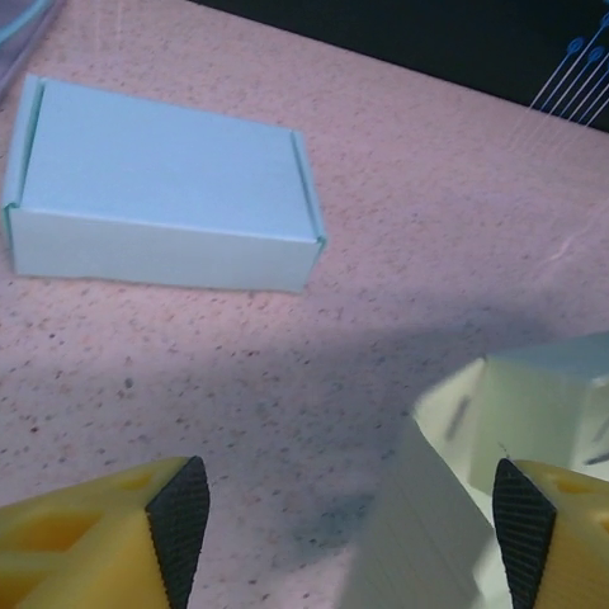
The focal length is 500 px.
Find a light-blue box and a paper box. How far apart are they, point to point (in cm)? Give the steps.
Light-blue box: pixel (128, 189), depth: about 24.1 cm
Paper box: pixel (595, 405), depth: about 15.0 cm
Difference across the image: about 20.2 cm
Depth difference = 24.1 - 15.0 = 9.1 cm
Distance = sqrt(difference across the image^2 + depth difference^2) = sqrt(20.2^2 + 9.1^2) = 22.2 cm
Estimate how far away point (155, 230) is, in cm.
23.8
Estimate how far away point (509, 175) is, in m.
0.51
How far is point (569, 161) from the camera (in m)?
0.59
